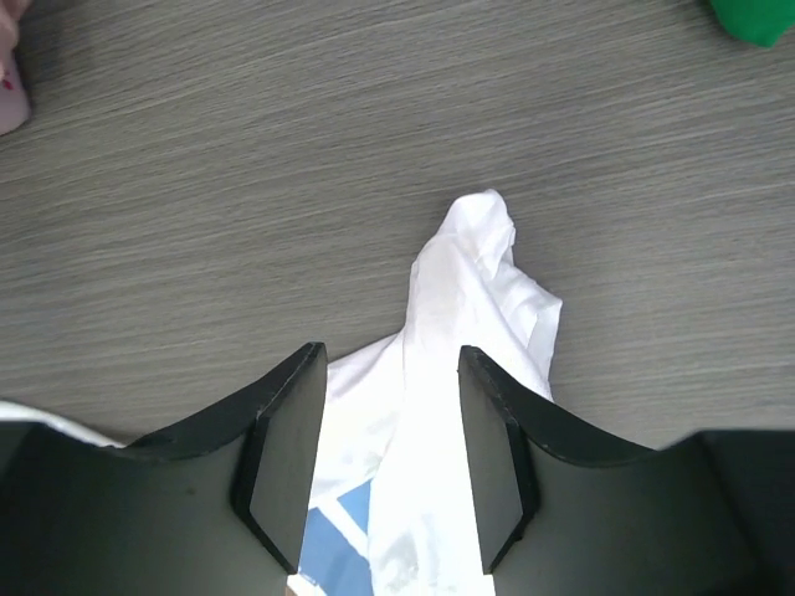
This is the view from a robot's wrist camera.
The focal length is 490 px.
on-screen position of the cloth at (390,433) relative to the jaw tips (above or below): below
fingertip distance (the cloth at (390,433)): 14 centimetres
